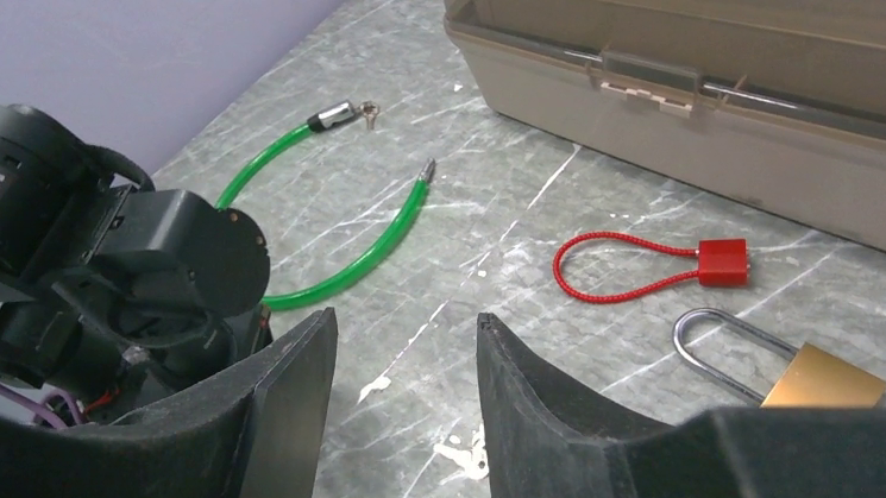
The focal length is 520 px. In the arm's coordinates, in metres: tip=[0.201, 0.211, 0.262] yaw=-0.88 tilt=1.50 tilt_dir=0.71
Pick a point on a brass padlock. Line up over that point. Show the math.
Brass padlock: at (822, 383)
Going straight down, the gripper lands at: (546, 494)
Error right in the image ≈ 0.177 m
Error up in the image ≈ 0.047 m
Image right, in the arm's axes = (cos(yaw), sin(yaw)) = (cos(-0.88), sin(-0.88)) = (0.637, -0.771)
Image up, in the arm's axes = (-sin(yaw), cos(yaw)) = (0.771, 0.637)
Move = error right · image right + error up · image up = 0.177 · (0.637, -0.771) + 0.047 · (0.771, 0.637) = (0.149, -0.107) m
Target = tip + move = (0.201, 0.211) + (0.149, -0.107) = (0.350, 0.104) m
Distance to move = √(0.149² + (-0.107)²) = 0.183 m
Lined up before the move (within 0.02 m)? 0.183 ≥ 0.02, so no
